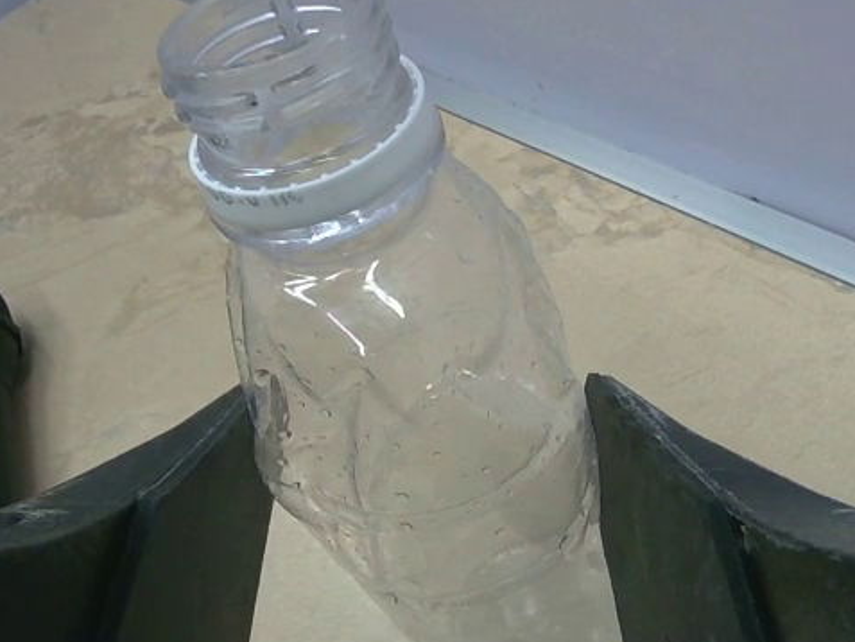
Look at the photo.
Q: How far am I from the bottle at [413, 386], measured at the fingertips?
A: ~0.7 centimeters.
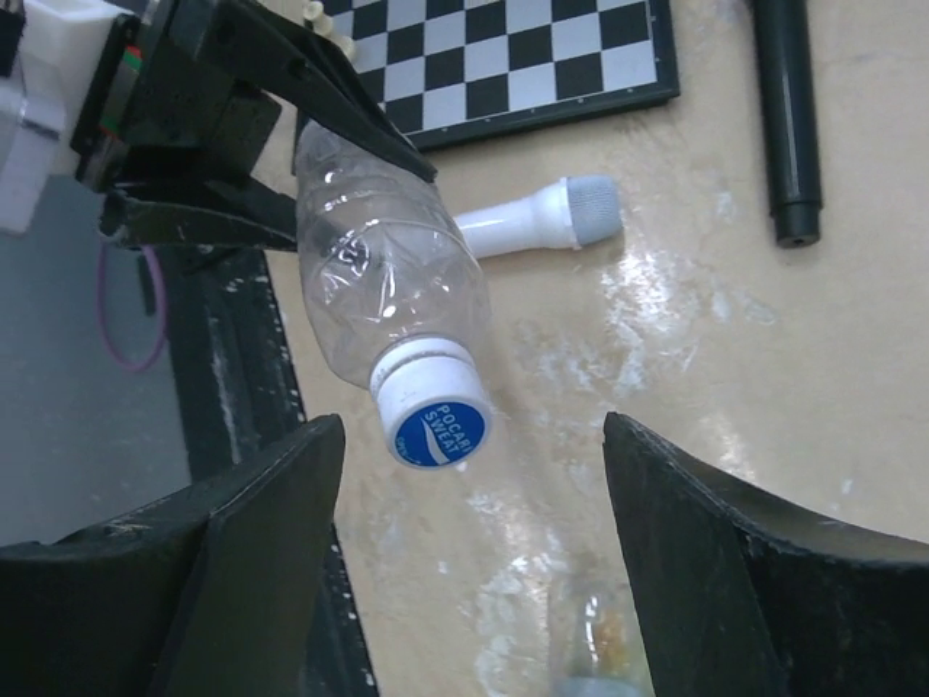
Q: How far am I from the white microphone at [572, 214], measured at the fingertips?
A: ~25.4 centimeters.
